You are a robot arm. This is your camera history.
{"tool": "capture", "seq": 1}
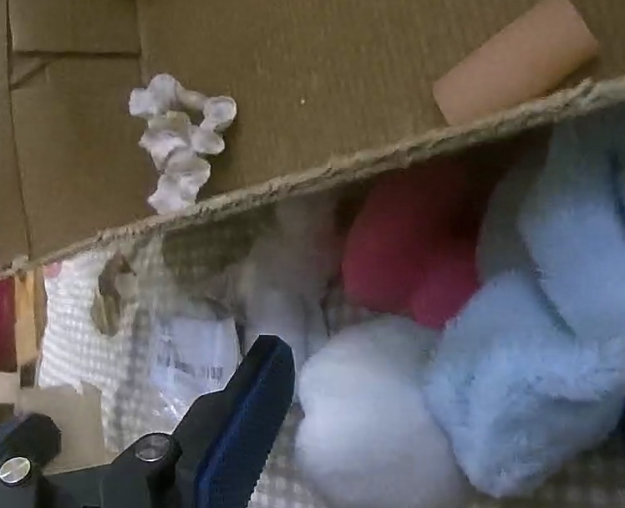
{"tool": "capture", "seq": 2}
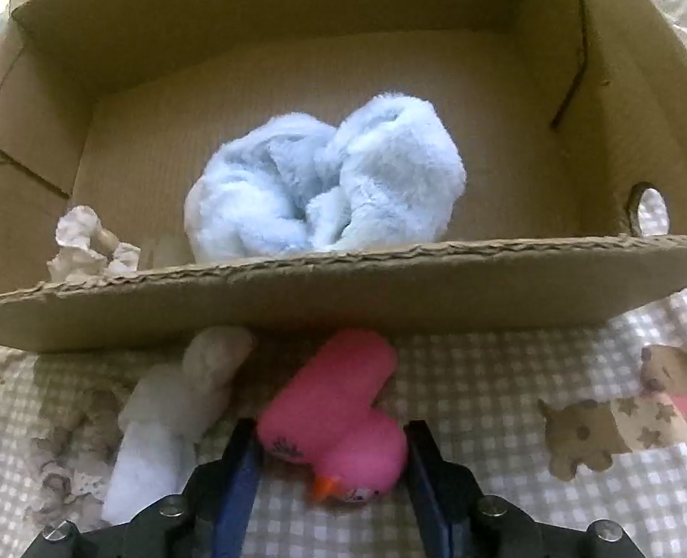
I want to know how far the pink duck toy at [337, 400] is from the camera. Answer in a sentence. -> Looking through the camera, the pink duck toy at [337, 400] is about 98 mm away.
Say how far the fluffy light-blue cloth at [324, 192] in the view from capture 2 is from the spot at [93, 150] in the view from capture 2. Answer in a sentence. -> The actual distance between the fluffy light-blue cloth at [324, 192] in the view from capture 2 and the spot at [93, 150] in the view from capture 2 is close to 184 mm.
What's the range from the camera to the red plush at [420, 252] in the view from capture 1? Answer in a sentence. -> Looking through the camera, the red plush at [420, 252] in the view from capture 1 is about 125 mm away.
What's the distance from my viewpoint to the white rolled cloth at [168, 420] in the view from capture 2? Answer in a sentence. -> The white rolled cloth at [168, 420] in the view from capture 2 has a depth from the camera of 117 mm.
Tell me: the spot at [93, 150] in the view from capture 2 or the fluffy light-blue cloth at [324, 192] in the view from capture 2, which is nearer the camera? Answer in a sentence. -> Comparing the spot at [93, 150] in the view from capture 2 with the fluffy light-blue cloth at [324, 192] in the view from capture 2, the nearer to the camera is the fluffy light-blue cloth at [324, 192] in the view from capture 2.
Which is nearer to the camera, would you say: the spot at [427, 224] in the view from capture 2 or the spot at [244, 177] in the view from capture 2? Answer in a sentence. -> The spot at [427, 224] in the view from capture 2 and the spot at [244, 177] in the view from capture 2 differ in depth, and the closer of them is the spot at [427, 224] in the view from capture 2.
